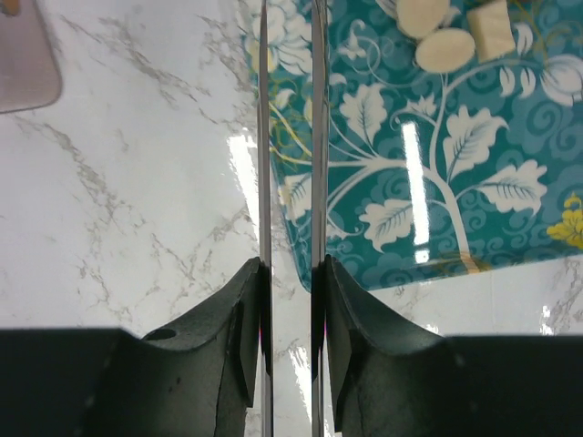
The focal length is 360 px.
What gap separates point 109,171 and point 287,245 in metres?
0.16

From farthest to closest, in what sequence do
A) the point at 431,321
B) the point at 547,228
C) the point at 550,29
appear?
1. the point at 431,321
2. the point at 547,228
3. the point at 550,29

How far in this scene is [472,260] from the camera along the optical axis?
0.31 m

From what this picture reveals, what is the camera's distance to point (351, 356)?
7.4cm

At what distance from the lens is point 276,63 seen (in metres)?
0.26

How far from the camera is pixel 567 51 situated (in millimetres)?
254

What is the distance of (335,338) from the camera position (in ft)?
0.33

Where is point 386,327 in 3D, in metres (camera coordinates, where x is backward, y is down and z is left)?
(-0.078, 0.023, -0.020)

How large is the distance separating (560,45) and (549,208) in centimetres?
12.4

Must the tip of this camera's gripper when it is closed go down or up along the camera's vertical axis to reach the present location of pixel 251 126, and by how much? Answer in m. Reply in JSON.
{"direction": "up", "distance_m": 0.093}

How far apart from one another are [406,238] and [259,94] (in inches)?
6.66

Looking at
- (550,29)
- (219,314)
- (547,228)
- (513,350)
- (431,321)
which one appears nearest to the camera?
(513,350)

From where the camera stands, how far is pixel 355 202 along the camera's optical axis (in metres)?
0.30

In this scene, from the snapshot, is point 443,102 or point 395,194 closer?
point 443,102

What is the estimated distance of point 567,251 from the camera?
29.5 centimetres

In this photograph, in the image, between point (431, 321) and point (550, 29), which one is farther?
point (431, 321)

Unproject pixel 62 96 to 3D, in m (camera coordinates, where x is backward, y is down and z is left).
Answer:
(-0.278, -0.097, 0.185)

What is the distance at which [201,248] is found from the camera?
320 mm

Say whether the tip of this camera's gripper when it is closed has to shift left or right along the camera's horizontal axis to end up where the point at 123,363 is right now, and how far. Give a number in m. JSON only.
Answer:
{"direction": "left", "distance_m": 0.016}

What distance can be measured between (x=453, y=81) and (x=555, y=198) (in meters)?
0.13

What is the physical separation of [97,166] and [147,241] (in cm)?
7.6

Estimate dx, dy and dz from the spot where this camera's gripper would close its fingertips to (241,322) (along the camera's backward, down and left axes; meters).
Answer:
(0.063, 0.006, 0.012)

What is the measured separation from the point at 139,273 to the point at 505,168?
0.33m

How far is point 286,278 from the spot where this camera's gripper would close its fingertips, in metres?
0.18

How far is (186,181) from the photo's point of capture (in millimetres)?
299

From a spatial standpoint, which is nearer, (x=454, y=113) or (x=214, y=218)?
(x=454, y=113)

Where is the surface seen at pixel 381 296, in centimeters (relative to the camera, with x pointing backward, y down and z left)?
(-33.2, 7.1, -7.8)
